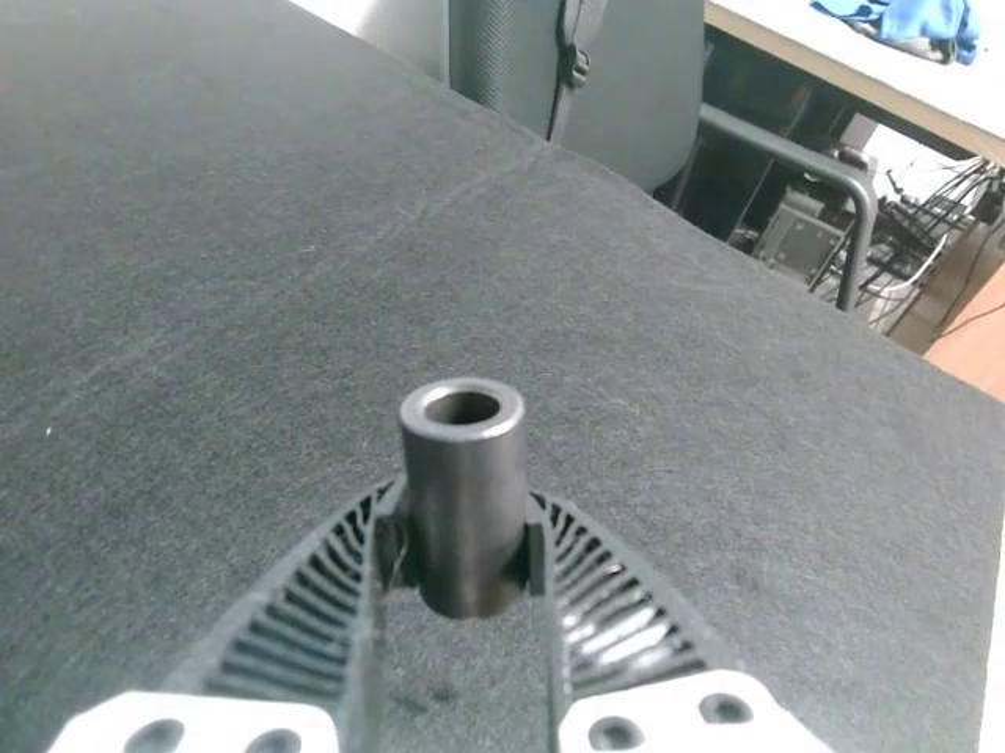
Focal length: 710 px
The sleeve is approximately 1.9 cm in width.
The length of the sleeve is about 4.0 cm.
